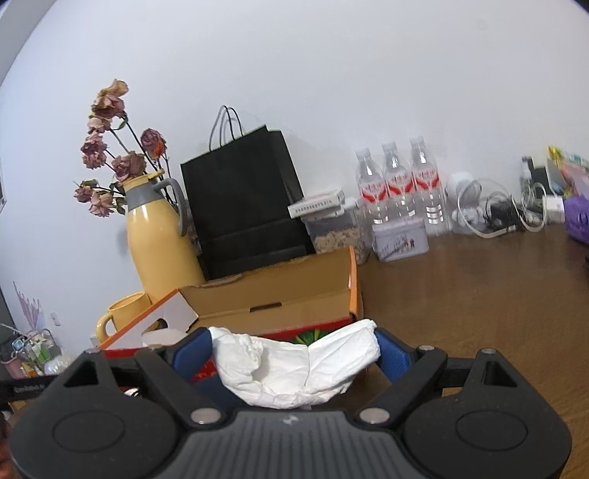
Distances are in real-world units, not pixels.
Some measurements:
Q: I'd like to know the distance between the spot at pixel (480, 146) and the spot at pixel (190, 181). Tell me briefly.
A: The distance is about 701mm.
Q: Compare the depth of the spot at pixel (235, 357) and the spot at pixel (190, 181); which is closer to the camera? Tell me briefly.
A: It looks like the spot at pixel (235, 357) is nearer.
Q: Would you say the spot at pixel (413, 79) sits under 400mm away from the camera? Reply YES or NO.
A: NO
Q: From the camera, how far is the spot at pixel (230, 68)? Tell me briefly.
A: The depth is 655mm.
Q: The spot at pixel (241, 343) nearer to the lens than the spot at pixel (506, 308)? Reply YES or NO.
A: YES
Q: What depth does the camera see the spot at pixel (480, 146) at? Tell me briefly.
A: The camera is 551mm from the spot at pixel (480, 146).
